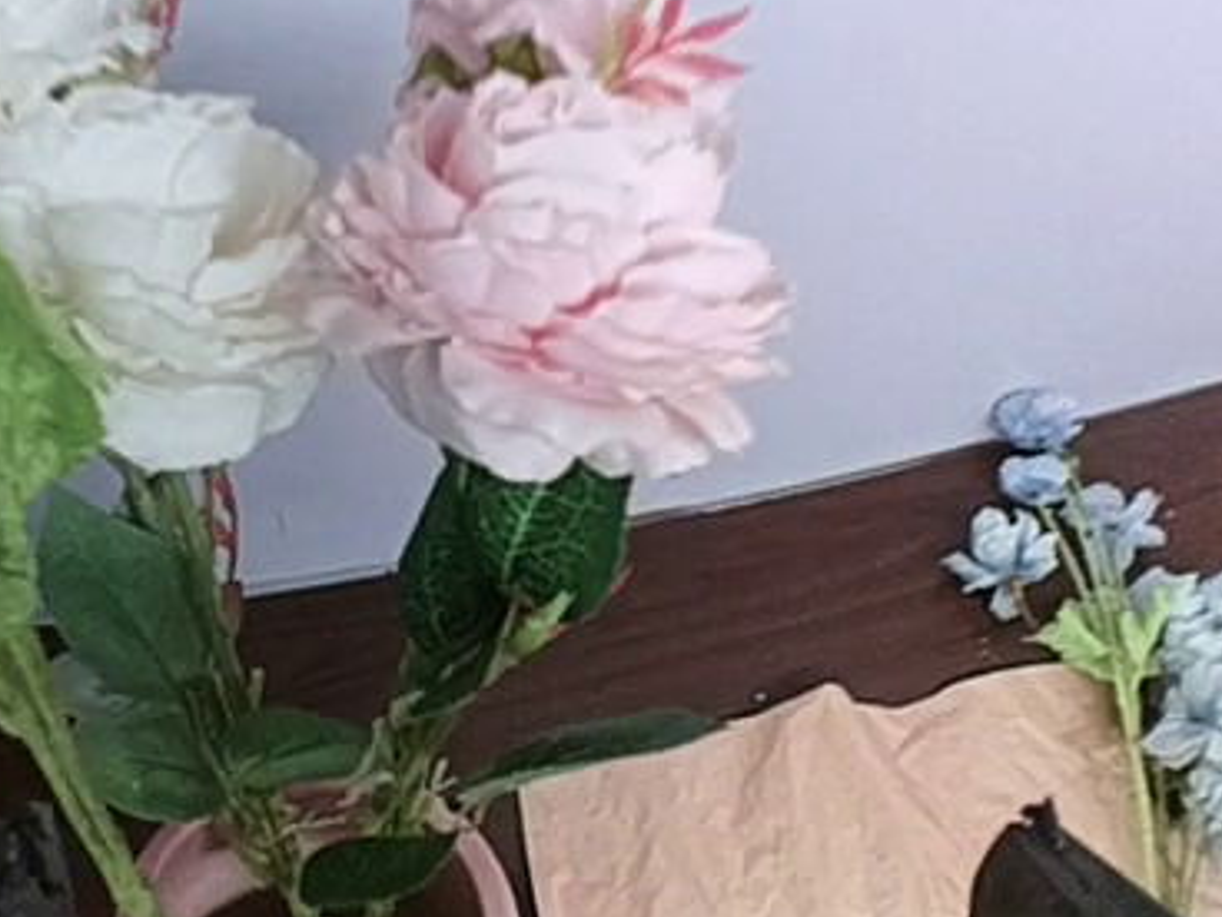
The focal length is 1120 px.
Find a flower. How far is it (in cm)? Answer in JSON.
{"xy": [539, 290], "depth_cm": 14.8}
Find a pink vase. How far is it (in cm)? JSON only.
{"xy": [187, 888], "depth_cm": 23.5}
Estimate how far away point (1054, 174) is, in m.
0.60
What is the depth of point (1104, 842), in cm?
47.6
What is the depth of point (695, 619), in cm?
60.6
